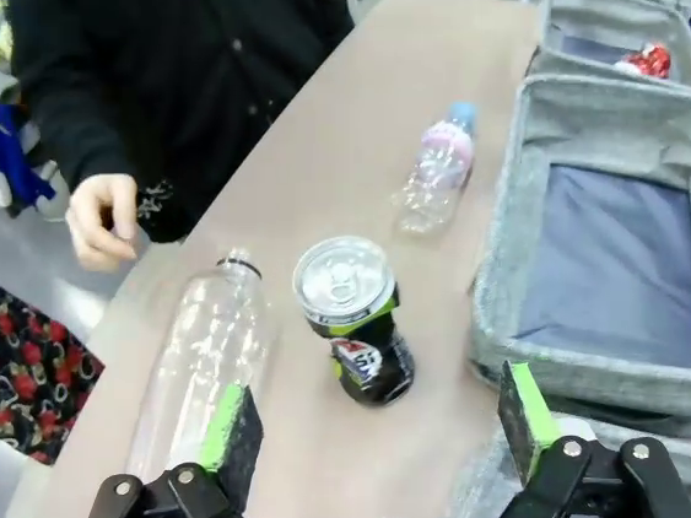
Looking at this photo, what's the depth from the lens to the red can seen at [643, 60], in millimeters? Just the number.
458
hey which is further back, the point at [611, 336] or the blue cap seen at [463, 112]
blue cap seen at [463, 112]
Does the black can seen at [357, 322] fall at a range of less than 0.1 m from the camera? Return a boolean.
False
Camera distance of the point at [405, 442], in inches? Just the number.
11.8
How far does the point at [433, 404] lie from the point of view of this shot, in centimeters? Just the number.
31.3
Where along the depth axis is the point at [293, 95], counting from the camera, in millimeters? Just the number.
633
